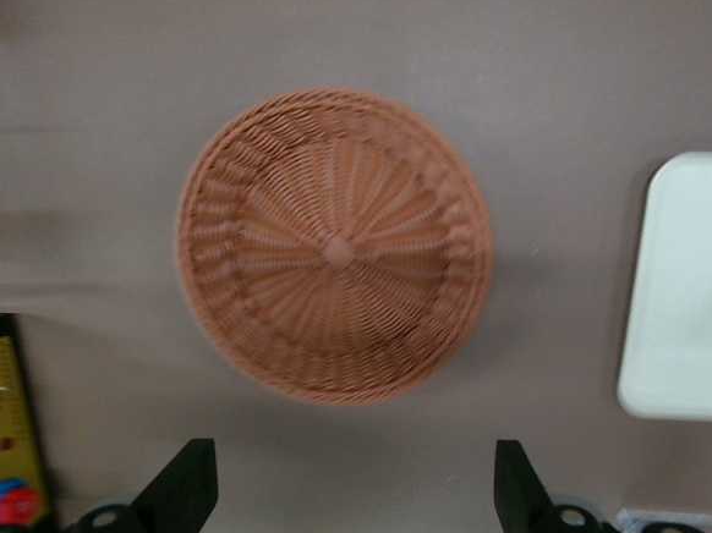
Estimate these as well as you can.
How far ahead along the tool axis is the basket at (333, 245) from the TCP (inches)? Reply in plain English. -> Along the tool axis, the basket at (333, 245) sits beyond the tool tip by 12.8 inches.
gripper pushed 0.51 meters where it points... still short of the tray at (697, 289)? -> nope
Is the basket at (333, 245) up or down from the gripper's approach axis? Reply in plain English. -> For pointing at the basket at (333, 245), the required vertical shift in the gripper frame is up.
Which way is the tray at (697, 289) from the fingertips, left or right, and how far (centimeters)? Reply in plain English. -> Measured left/right from the fingertips, the tray at (697, 289) sits 31.7 centimeters to the right.
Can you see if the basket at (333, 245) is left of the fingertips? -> yep
